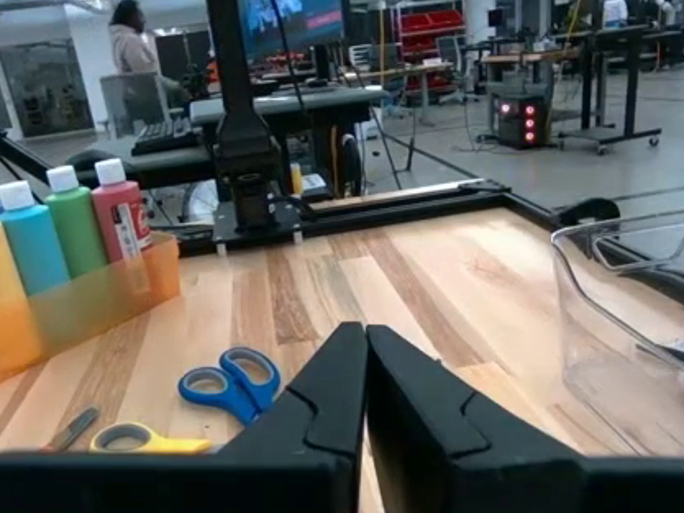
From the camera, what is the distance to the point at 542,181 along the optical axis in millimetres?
3835

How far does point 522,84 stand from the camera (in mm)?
4679

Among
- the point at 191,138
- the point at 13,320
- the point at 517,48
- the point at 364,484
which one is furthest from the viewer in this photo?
the point at 517,48

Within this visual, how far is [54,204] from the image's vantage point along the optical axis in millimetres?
516

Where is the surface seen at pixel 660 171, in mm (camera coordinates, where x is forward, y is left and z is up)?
(3756, -2175, 585)

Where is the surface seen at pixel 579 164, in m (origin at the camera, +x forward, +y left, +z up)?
(4.097, -1.780, 0.690)

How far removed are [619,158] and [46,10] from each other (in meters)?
4.62

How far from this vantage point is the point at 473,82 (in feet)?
16.45

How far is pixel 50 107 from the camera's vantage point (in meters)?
4.28

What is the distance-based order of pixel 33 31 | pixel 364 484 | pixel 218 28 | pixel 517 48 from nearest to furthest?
pixel 364 484 < pixel 218 28 < pixel 33 31 < pixel 517 48

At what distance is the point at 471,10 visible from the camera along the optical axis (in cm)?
470.3

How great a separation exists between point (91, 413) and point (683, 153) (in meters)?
4.71

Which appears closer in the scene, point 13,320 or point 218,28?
point 13,320

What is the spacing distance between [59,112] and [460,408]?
500.9cm

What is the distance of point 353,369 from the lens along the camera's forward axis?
82 mm

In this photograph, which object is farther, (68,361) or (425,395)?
(68,361)

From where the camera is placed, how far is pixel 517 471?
4.4 centimetres

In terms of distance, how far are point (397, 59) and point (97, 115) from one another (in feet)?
8.58

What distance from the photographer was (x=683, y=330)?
441 millimetres

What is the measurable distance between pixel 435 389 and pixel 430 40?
5.04m

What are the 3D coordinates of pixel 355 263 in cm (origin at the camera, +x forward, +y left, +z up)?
(64.5, -1.5, -0.8)

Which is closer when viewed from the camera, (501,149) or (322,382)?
(322,382)

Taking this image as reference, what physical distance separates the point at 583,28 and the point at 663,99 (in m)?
1.92
